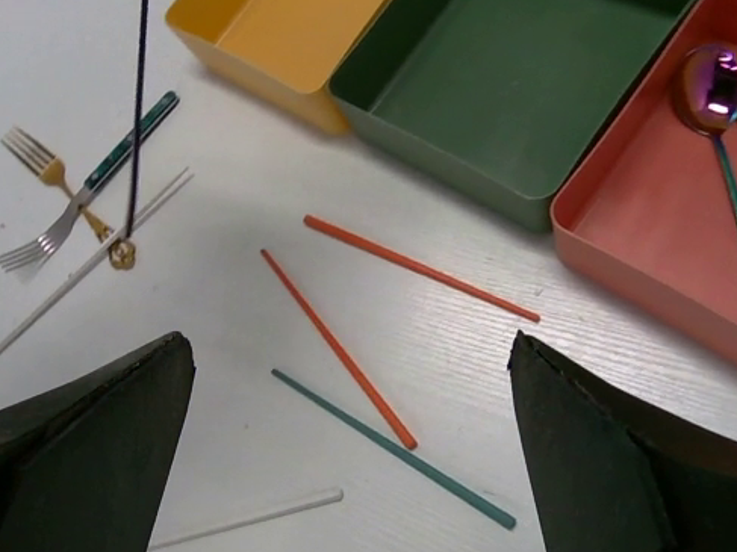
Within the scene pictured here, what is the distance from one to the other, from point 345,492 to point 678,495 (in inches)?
13.13

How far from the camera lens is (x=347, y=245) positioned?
0.437 meters

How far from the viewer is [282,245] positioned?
0.454 meters

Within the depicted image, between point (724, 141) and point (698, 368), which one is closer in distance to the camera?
point (698, 368)

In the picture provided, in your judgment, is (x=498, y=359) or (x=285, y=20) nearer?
(x=498, y=359)

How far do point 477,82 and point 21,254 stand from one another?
42.6 centimetres

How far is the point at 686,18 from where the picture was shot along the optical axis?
351mm

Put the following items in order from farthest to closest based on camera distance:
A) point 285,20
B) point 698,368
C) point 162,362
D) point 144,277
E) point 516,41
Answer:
point 285,20 → point 144,277 → point 516,41 → point 698,368 → point 162,362

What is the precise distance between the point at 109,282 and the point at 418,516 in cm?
31.6

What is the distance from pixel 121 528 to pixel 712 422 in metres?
0.325

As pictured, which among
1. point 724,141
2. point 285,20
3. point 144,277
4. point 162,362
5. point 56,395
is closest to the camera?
point 56,395

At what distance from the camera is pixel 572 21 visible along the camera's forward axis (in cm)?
43.9

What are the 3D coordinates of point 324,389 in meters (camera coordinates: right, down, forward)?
(-0.030, 0.078, 0.406)

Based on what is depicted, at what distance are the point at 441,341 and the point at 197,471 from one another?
0.194m

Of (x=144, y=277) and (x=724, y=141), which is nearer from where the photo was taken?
(x=724, y=141)

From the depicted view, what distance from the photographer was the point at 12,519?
7.6cm

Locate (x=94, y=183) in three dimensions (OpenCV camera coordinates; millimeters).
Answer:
(-244, -82, 528)

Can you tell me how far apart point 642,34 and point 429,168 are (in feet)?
0.592

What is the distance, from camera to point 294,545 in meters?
0.376

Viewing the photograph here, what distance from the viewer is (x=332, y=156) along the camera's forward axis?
0.467 metres

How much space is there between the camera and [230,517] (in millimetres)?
393

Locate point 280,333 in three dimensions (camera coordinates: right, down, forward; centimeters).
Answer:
(-6.3, 4.2, 43.0)

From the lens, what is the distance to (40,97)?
0.605 metres
